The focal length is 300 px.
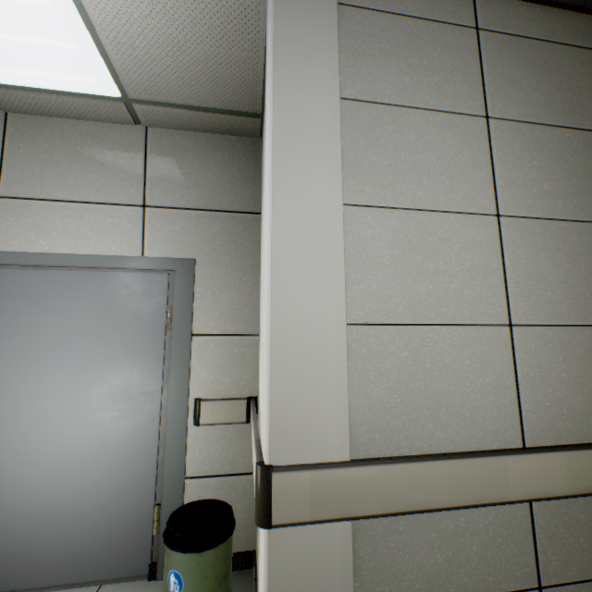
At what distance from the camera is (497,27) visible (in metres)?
1.49

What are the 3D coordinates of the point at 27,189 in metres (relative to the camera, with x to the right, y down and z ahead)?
(-2.00, -0.80, 2.21)

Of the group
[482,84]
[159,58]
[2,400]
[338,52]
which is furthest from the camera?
[2,400]

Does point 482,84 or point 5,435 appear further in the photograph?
point 5,435

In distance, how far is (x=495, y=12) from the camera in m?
1.50

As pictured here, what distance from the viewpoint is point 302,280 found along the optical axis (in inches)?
43.3

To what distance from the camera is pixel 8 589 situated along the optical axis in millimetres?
1828

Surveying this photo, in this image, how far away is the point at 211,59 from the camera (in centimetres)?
184

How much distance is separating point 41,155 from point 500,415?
11.0ft

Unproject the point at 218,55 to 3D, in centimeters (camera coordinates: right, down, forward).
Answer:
(-47, -148, 182)

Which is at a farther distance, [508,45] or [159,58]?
[159,58]

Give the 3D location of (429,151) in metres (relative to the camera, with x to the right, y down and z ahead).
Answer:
(0.59, -0.64, 1.31)

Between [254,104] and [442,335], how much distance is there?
81.6 inches

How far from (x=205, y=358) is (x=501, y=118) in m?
2.27

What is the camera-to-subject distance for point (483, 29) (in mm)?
1473

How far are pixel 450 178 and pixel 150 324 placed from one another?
2.09 m

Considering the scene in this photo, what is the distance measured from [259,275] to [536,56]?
2044 millimetres

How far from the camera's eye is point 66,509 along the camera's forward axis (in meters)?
1.94

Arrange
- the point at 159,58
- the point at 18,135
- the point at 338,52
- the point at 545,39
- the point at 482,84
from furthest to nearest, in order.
the point at 18,135 > the point at 159,58 > the point at 545,39 > the point at 482,84 > the point at 338,52

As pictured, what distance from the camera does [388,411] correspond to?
1.11 meters

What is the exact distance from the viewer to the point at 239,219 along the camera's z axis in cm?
243

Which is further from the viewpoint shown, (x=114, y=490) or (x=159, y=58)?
(x=114, y=490)

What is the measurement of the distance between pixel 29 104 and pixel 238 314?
7.15 ft
